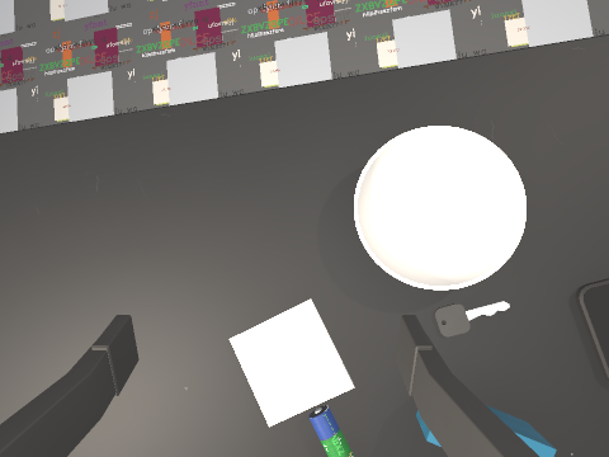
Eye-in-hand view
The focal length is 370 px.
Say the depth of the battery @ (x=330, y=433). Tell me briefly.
The camera is 289 mm from the battery @ (x=330, y=433).

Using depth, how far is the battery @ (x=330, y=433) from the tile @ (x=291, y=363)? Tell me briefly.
About 60 mm, straight-line.

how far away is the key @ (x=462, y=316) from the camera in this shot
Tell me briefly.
Maybe 298 mm.

